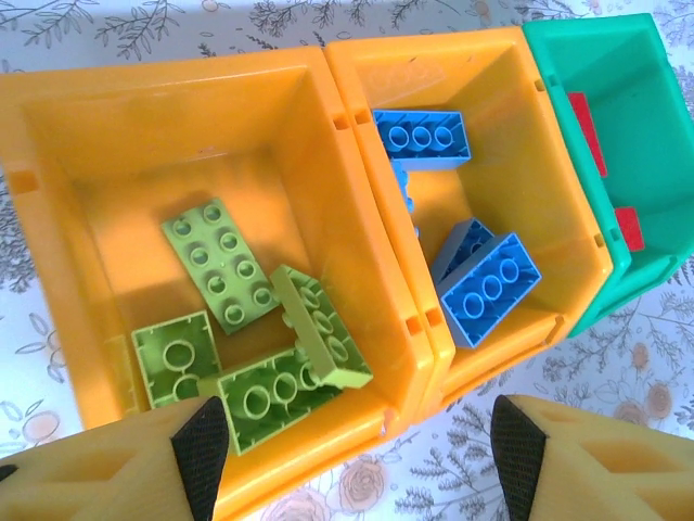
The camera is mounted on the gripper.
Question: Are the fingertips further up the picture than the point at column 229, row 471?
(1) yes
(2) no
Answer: 1

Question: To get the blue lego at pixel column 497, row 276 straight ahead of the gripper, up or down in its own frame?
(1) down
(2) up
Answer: 1

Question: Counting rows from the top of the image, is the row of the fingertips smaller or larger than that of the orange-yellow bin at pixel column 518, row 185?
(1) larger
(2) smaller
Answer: 1

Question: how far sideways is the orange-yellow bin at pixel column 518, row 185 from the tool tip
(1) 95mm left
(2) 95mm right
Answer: 2

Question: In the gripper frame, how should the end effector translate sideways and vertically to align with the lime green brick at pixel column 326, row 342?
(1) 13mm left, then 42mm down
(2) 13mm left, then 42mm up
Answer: 1

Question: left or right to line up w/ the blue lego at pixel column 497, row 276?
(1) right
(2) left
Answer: 1

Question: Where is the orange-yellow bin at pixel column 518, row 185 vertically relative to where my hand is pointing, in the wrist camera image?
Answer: 5mm up.

